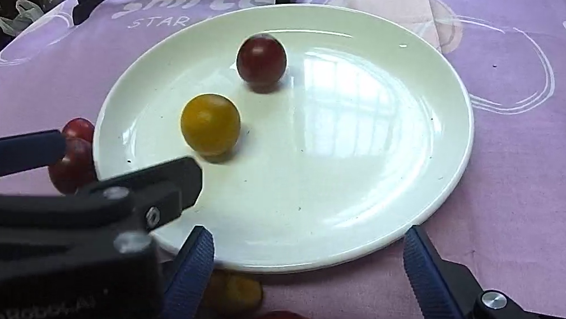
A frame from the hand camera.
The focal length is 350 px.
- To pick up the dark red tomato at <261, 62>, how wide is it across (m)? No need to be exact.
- 0.04 meters
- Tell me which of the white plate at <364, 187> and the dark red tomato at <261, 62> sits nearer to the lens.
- The white plate
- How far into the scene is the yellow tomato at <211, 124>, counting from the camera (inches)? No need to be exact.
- 8 inches
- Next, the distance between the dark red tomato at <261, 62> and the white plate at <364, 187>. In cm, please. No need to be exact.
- 11 centimeters
